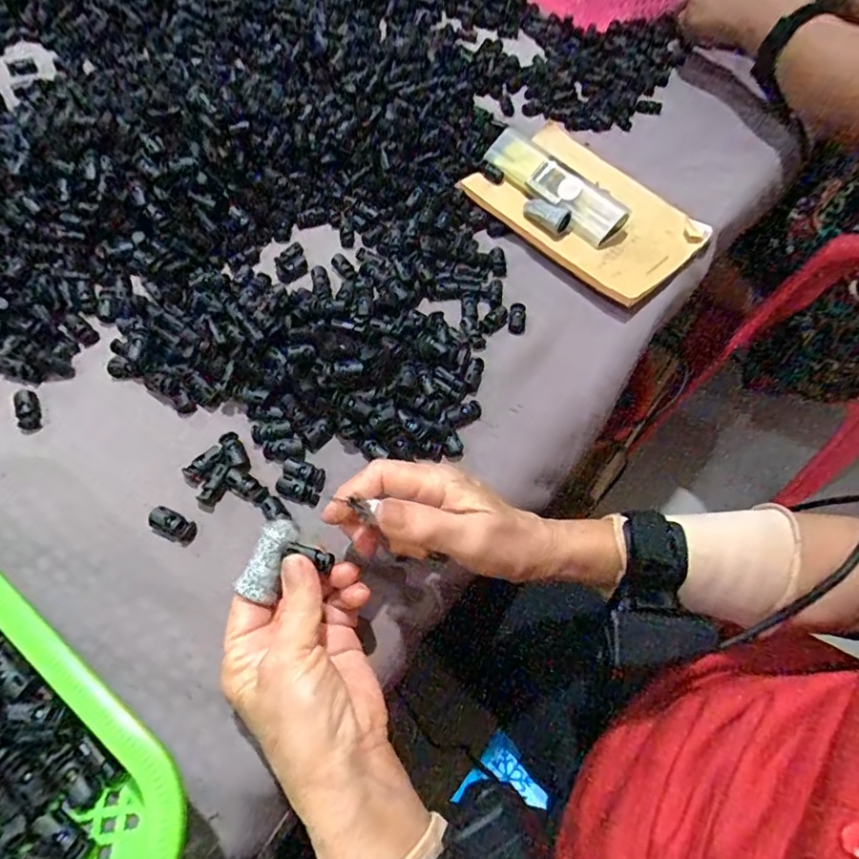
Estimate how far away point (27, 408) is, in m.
0.360
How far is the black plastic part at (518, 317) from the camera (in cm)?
45.4
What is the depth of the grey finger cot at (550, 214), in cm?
50.7
